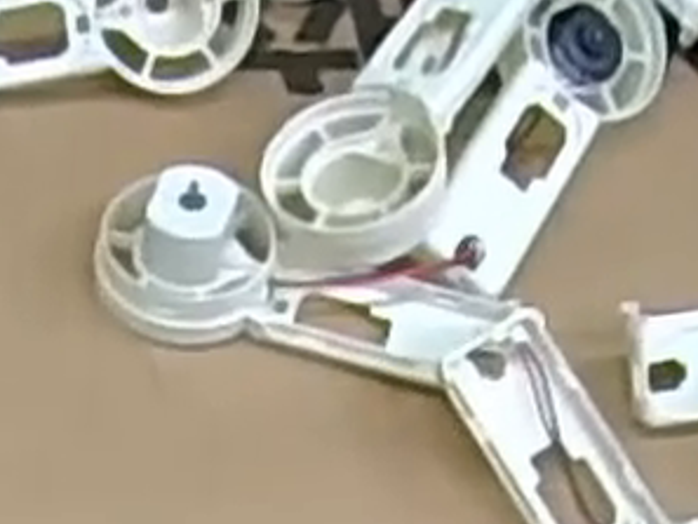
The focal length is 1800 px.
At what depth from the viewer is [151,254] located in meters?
0.388

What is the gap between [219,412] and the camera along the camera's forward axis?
38.6cm

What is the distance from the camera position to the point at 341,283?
1.325ft

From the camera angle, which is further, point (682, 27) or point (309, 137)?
point (682, 27)

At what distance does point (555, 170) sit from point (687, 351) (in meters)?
0.055

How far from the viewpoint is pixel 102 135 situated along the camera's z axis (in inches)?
16.70

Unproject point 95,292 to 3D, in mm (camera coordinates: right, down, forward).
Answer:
(-56, 7, 397)

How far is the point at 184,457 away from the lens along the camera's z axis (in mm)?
378

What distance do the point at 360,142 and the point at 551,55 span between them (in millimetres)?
55

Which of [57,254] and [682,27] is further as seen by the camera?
[682,27]

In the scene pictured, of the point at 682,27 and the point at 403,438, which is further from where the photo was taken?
the point at 682,27

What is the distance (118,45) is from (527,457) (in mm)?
141

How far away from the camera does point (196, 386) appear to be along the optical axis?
0.388 meters

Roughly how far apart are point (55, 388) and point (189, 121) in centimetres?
8.5

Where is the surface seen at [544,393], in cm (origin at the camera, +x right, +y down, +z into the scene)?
(4.0, 2.7, 37.9)

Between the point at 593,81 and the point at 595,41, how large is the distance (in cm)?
1.1

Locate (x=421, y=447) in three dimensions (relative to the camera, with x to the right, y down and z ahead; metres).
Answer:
(0.016, 0.041, 0.395)

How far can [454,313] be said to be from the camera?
1.330 ft

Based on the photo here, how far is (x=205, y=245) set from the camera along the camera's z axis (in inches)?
15.39

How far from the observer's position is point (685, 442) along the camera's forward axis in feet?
1.310
